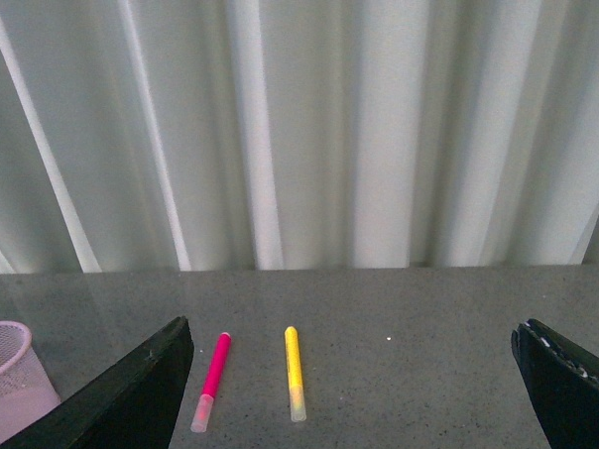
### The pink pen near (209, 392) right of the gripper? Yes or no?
No.

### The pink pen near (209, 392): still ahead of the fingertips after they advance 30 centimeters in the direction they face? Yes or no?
No.

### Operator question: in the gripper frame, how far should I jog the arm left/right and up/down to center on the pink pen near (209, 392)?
12.3 centimeters left, then 28.5 centimeters down.

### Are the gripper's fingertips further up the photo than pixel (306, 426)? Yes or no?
Yes.

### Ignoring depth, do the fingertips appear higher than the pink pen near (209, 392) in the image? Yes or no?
Yes.

